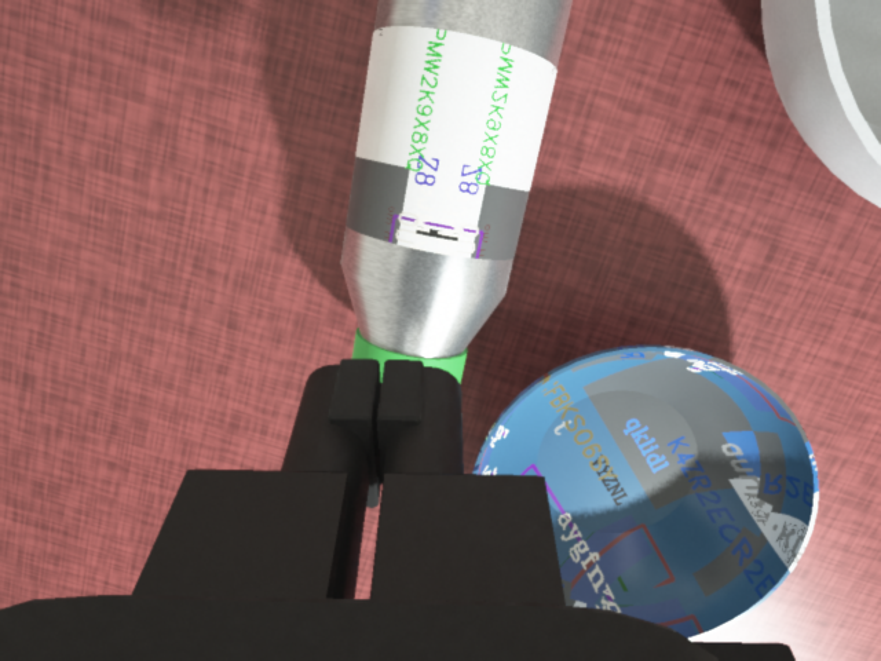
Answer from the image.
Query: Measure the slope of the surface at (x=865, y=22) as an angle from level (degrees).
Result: 0
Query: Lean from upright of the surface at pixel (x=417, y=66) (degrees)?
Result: 67
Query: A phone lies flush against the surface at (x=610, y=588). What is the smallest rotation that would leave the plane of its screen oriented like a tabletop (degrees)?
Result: 46
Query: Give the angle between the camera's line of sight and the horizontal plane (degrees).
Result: 74
